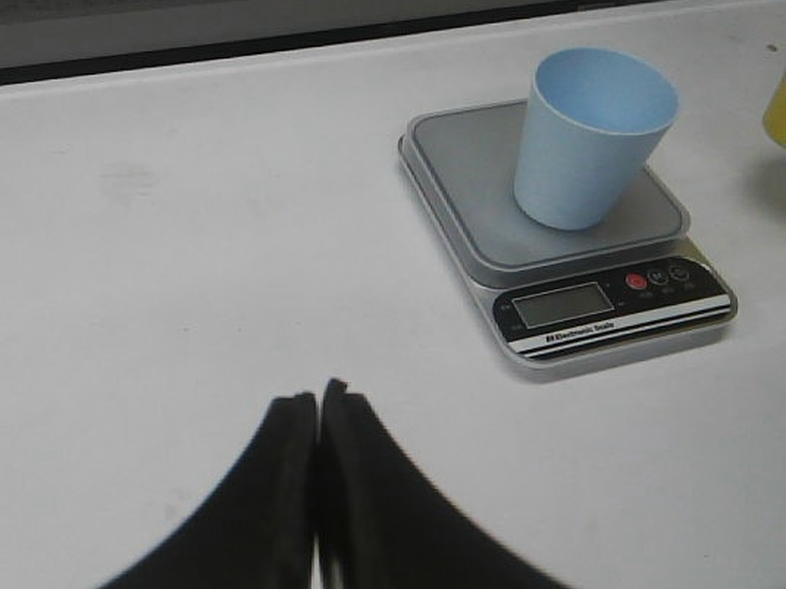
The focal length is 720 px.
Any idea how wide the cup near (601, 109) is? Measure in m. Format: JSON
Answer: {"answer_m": 0.069}
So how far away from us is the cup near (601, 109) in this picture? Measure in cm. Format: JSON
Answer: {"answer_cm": 41.9}
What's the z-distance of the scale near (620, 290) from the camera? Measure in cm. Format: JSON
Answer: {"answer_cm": 42.3}
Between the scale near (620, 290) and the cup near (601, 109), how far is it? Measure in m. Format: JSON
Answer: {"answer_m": 0.105}
